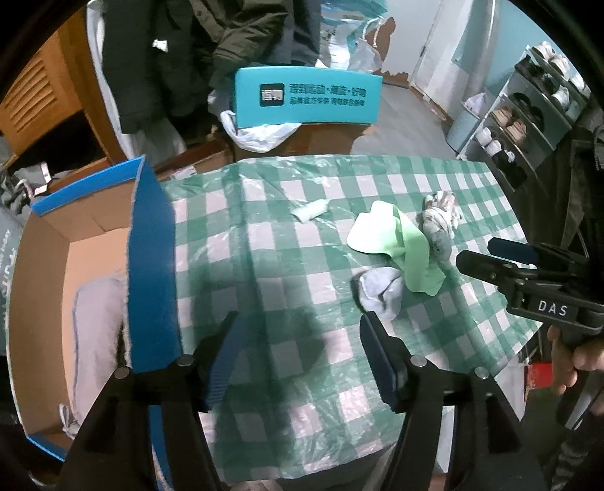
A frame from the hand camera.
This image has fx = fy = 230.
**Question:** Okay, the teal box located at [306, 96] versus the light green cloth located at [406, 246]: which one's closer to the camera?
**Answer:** The light green cloth

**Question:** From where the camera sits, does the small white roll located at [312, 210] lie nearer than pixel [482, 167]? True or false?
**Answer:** True

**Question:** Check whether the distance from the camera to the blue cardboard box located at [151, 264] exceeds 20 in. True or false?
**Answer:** False

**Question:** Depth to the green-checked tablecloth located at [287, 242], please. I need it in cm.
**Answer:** Around 27.1 cm

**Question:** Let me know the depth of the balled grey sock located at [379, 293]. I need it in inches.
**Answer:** Around 9.2 in

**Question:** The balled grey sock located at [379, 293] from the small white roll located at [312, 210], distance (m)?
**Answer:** Around 0.129 m

